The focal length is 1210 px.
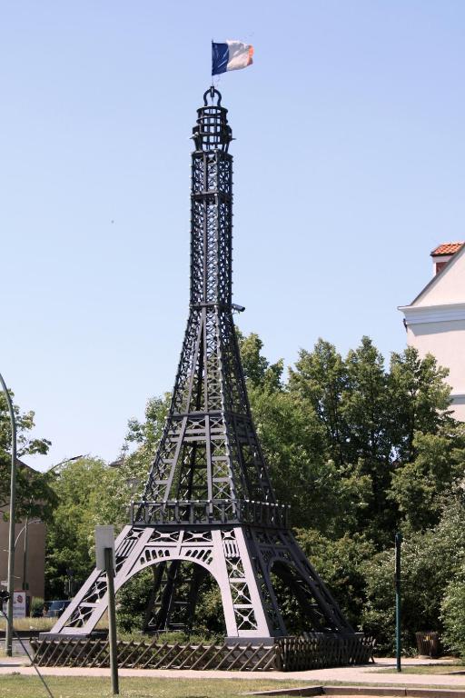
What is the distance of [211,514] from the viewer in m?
36.0

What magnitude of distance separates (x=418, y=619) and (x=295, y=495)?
1264 cm

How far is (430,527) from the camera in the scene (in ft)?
164

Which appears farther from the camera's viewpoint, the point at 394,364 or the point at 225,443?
the point at 394,364

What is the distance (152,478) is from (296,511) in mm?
17099

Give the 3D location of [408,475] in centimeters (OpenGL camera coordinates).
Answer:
(764, -551, -5266)

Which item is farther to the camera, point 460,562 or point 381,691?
point 460,562

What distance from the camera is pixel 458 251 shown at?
60.2 m

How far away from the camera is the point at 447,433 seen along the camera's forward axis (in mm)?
55031

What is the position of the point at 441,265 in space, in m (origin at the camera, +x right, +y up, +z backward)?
(11.15, 4.43, -64.50)

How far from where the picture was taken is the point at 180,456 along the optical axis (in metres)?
42.4

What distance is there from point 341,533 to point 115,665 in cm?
3549

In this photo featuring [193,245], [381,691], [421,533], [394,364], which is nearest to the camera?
[381,691]

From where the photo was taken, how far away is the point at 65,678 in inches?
1117

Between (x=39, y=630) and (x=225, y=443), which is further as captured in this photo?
(x=39, y=630)

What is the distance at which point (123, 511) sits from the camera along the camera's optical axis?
5409 centimetres

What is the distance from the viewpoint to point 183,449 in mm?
40875

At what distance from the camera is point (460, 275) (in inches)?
2383

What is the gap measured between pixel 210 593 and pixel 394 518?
43.8ft

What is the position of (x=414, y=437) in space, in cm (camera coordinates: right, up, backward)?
(822, -400, -5466)

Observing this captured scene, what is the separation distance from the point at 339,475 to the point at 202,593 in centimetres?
1251

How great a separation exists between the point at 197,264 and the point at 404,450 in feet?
69.3

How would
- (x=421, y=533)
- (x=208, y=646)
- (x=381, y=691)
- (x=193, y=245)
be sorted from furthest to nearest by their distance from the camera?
(x=421, y=533), (x=193, y=245), (x=208, y=646), (x=381, y=691)
